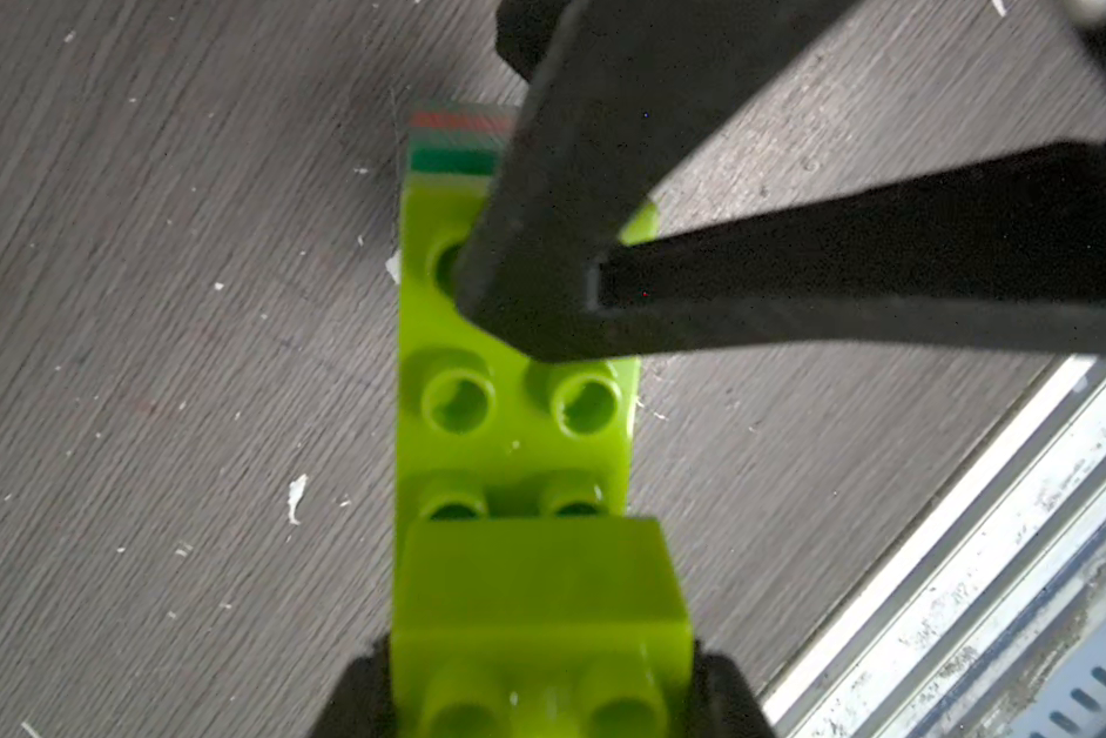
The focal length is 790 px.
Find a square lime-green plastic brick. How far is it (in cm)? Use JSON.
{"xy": [540, 646], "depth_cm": 7.8}
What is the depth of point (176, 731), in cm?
25.3
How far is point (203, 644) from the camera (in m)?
0.246
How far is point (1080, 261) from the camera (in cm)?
6.1
